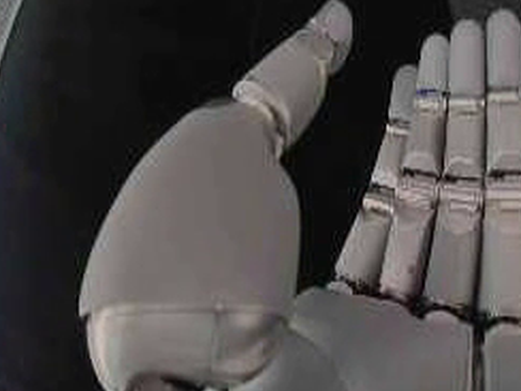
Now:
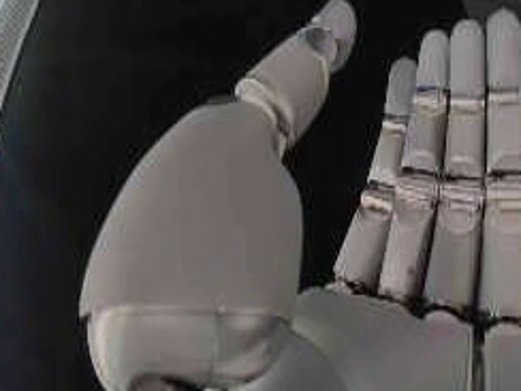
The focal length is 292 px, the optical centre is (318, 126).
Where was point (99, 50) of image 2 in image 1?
[92, 26]
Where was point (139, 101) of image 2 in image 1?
[132, 77]
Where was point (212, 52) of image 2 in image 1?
[204, 30]
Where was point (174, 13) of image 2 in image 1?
out of view
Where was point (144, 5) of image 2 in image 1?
out of view
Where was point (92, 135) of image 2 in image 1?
[85, 111]
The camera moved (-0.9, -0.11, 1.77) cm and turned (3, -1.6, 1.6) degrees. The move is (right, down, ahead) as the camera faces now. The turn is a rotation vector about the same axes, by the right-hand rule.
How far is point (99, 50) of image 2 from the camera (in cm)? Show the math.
In image 1: (92, 26)
Lens distortion: too large to triangulate
Depth by eye ≈ 83.5 cm
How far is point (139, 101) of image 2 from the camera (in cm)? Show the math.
In image 1: (132, 77)
Lens distortion: too large to triangulate
Depth by eye ≈ 74.8 cm
